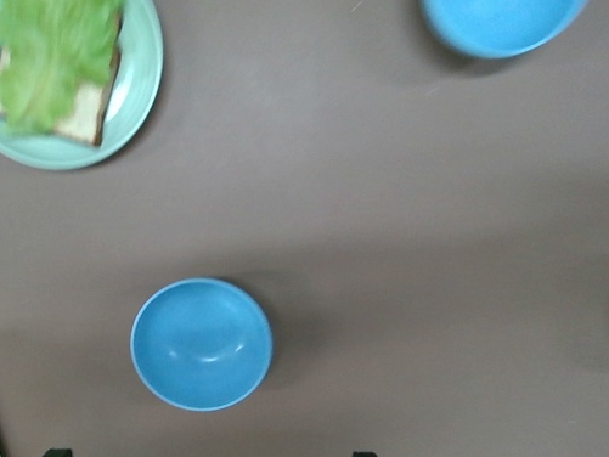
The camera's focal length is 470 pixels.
I'd like the distance from the camera to the blue bowl located at [201, 339]. No need to be exact. -> 492 mm.
teleop here, will the blue bowl located at [201, 339] fit between the pads at 300 mm open? -> Yes.
